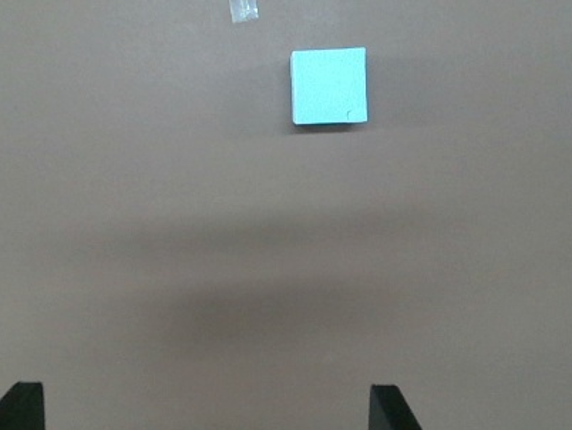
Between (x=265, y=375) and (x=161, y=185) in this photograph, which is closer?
(x=161, y=185)

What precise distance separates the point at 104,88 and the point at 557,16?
0.42 meters

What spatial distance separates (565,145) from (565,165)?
0.02 meters

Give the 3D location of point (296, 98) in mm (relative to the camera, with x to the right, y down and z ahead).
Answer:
(8, -96, 455)

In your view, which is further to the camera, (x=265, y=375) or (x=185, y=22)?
(x=265, y=375)

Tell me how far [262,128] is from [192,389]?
0.27 m

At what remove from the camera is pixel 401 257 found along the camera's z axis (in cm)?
54.3

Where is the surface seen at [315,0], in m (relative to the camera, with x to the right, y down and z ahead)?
(0.026, -0.194, 0.492)

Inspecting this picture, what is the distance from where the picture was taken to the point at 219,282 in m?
0.54

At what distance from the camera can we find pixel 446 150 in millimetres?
524

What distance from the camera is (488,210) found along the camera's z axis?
0.54 meters

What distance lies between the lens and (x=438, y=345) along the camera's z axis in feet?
1.85

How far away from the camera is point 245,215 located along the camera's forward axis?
529 mm

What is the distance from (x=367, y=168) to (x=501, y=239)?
146mm

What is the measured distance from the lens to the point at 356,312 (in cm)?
55.3

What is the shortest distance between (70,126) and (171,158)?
0.331ft

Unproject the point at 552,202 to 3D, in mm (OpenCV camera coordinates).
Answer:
(250, -12, 538)

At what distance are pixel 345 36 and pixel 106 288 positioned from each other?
0.33m

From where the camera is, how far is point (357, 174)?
526 mm

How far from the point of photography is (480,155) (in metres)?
0.53

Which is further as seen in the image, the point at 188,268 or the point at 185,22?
the point at 188,268
